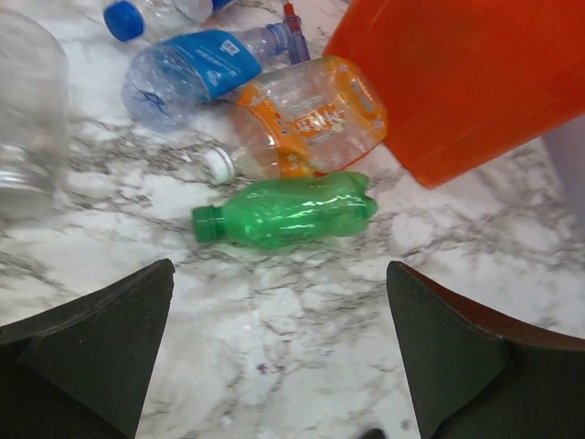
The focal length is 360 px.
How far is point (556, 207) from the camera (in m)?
0.59
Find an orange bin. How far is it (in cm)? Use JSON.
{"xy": [473, 77], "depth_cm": 34.0}
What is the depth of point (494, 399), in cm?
7.0
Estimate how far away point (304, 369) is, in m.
0.31
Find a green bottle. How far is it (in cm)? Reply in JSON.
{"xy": [275, 214], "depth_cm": 29.1}
